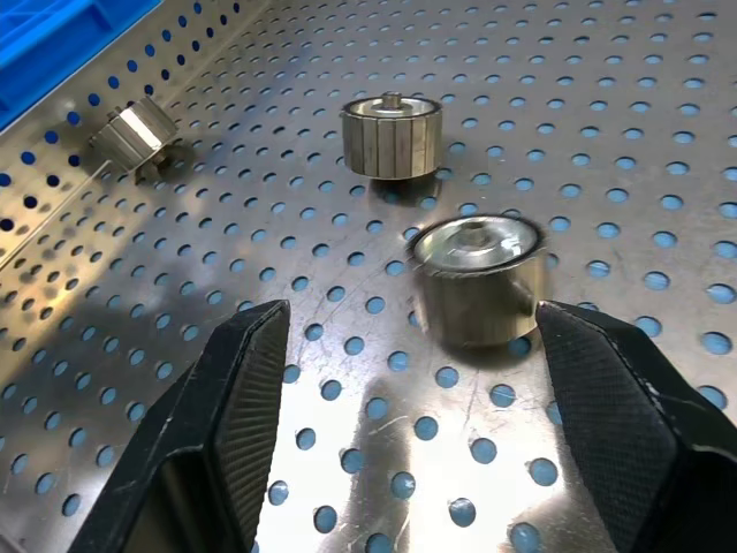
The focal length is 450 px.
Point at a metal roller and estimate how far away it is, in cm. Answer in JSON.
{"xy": [479, 281], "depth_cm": 11.5}
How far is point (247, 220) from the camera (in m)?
0.193
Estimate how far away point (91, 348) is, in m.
0.176
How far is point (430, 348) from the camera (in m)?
0.134
